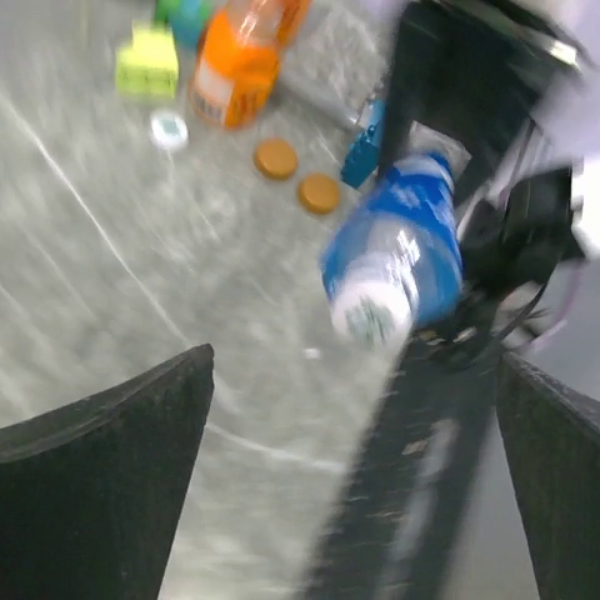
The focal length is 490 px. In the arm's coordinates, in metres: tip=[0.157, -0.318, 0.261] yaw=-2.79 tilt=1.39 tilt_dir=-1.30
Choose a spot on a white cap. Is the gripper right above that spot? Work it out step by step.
White cap: pixel (370, 311)
Where the gripper would land: (227, 474)
Offset right in the picture ≈ 0.012 m
Offset up in the picture ≈ 0.027 m
Picture right, in the arm's axes = (cos(yaw), sin(yaw)) = (cos(-2.79), sin(-2.79)) = (-0.939, -0.344)
Picture up, in the arm's axes = (-sin(yaw), cos(yaw)) = (0.344, -0.939)
Move = offset right · picture right + offset up · picture up = 0.012 · (-0.939, -0.344) + 0.027 · (0.344, -0.939) = (-0.002, -0.029) m
Target = tip + move = (0.157, -0.318) + (-0.002, -0.029) = (0.155, -0.347) m
Length of the move = √((-0.002)² + (-0.029)²) = 0.029 m
Lined up (within 0.02 m)? 0.029 ≥ 0.02, so no
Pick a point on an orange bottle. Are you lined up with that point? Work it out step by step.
Orange bottle: pixel (238, 69)
Where the gripper would land: (227, 474)
Offset right in the picture ≈ -0.051 m (measured in the arm's xy plane; from this camera angle, the point appears right of the landing spot)
Offset up in the picture ≈ 0.287 m
Picture right, in the arm's axes = (cos(yaw), sin(yaw)) = (cos(-2.79), sin(-2.79)) = (-0.939, -0.344)
Picture up, in the arm's axes = (-sin(yaw), cos(yaw)) = (0.344, -0.939)
Move = offset right · picture right + offset up · picture up = -0.051 · (-0.939, -0.344) + 0.287 · (0.344, -0.939) = (0.147, -0.252) m
Target = tip + move = (0.157, -0.318) + (0.147, -0.252) = (0.304, -0.570) m
Length of the move = √(0.147² + (-0.252)²) = 0.292 m
Lined up (within 0.02 m)? 0.292 ≥ 0.02, so no
